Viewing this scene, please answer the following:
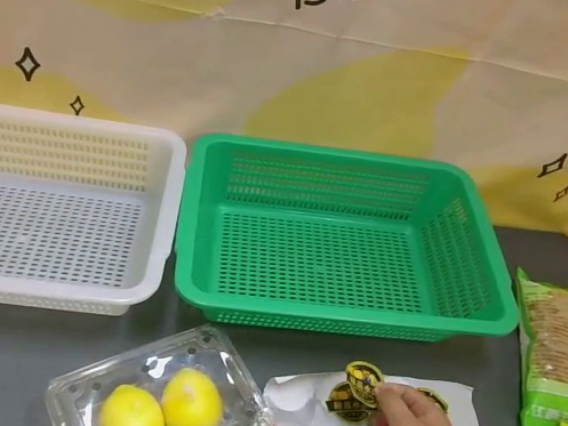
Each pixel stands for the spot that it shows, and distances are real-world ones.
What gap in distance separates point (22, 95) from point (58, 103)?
0.135 ft

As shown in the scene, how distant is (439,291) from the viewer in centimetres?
66.7

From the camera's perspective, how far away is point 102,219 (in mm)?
661

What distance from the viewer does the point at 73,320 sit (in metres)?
0.567

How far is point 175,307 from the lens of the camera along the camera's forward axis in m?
0.607

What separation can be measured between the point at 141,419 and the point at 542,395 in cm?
42.9

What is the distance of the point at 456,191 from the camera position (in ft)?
2.333

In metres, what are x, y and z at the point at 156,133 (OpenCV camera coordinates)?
(-0.154, -0.105, 0.650)

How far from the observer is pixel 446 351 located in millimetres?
663

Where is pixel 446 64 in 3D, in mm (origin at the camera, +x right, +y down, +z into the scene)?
(177, -179, 627)

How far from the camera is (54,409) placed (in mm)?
431

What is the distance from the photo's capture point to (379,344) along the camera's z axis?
0.630 meters

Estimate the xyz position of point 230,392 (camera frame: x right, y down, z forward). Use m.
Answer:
(-0.050, 0.187, 0.490)

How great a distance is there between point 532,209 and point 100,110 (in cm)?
59.8

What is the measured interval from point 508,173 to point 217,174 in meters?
0.380

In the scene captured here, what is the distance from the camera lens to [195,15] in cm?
54.5
